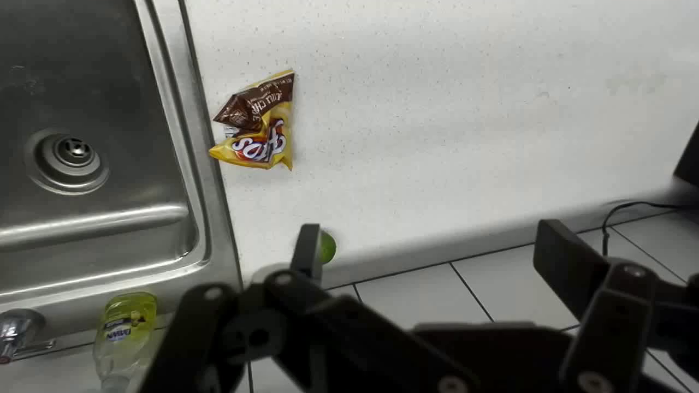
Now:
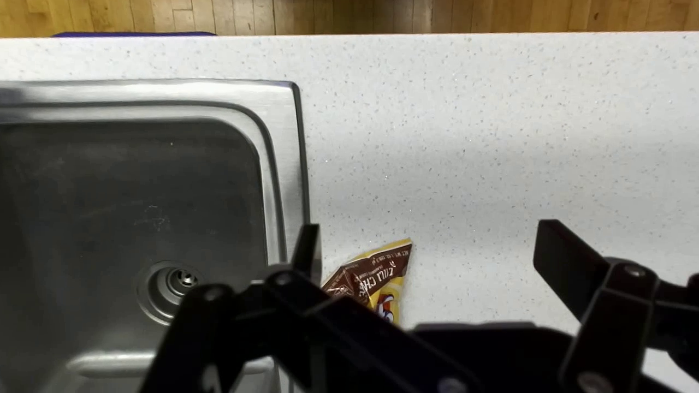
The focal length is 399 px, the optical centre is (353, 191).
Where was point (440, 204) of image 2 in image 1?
[315, 34]
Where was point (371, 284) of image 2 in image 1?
[262, 106]
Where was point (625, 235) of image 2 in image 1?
[463, 55]
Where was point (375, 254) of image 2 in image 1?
[263, 83]
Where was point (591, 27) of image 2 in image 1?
out of view
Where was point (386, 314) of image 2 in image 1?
[280, 137]
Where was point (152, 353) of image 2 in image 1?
[57, 223]
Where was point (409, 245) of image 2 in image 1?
[292, 74]
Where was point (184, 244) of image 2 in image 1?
[65, 107]
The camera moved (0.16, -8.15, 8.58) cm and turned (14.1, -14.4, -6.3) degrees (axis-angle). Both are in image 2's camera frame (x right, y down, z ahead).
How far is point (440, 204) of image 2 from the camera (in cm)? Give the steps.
In image 1: (315, 34)
Lens distortion: small
Without the rotation = (315, 34) rotated by (-14.1, 14.4, 6.3) degrees = (427, 141)
Disparity in y = 141 − 204 = -63 px
Pixels from centre = 141 − 191 = -50 px
Depth = (focal length × move down − pixels from centre × move ahead) ÷ disparity = (399 × (-8.15) − (-50) × 8.58) ÷ (-63) = (-3251.85 − (-429)) ÷ (-63) = -2822.85 ÷ (-63) = 44.8 cm
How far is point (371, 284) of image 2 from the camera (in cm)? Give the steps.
In image 1: (262, 106)
Lens distortion: small
Without the rotation = (262, 106) rotated by (-14.1, 14.4, 6.3) degrees = (369, 203)
Disparity in y = 203 − 284 = -81 px
Pixels from centre = 203 − 191 = 12 px
Depth = (focal length × move down − pixels from centre × move ahead) ÷ disparity = (399 × (-8.15) − 12 × 8.58) ÷ (-81) = (-3251.85 − 102.96) ÷ (-81) = -3354.81 ÷ (-81) = 41.4 cm
